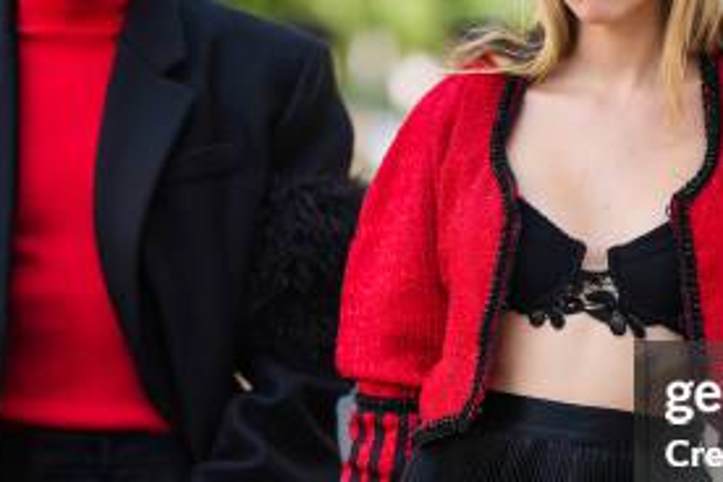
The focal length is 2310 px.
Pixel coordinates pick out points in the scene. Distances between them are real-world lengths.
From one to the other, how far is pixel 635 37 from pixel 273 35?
0.94 metres

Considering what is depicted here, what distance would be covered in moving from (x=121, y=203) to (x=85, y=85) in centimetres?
29

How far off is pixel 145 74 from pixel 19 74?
0.73 ft

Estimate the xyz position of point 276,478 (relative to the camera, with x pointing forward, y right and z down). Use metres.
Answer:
(3.80, -0.14, 0.39)

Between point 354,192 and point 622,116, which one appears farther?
point 354,192

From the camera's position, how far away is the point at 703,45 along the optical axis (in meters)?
3.27

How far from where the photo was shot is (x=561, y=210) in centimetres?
318

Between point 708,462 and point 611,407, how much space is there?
0.57 feet

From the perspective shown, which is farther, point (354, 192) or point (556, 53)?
point (354, 192)

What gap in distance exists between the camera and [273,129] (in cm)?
400

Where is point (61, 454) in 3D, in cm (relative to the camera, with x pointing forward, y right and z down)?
(384, -49, 35)

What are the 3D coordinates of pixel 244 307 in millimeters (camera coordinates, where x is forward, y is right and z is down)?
(3935, -197, 113)

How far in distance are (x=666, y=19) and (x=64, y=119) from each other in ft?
3.80

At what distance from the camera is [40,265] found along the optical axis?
12.7 ft

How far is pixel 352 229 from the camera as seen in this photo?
3888mm

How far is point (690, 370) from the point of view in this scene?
311 centimetres

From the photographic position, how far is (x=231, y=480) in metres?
3.78

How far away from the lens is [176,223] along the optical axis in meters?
3.89

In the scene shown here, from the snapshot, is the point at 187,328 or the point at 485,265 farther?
the point at 187,328

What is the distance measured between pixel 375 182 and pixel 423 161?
3.5 inches

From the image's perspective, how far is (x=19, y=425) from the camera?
3.86 metres
